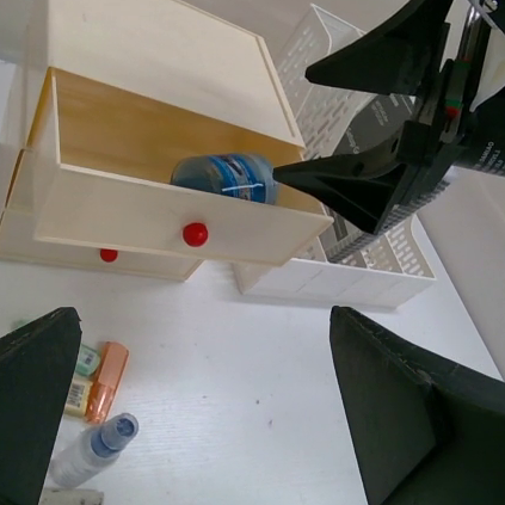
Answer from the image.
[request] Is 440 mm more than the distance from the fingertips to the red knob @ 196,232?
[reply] yes
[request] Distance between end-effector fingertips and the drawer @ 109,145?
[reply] 269 mm from the fingertips.
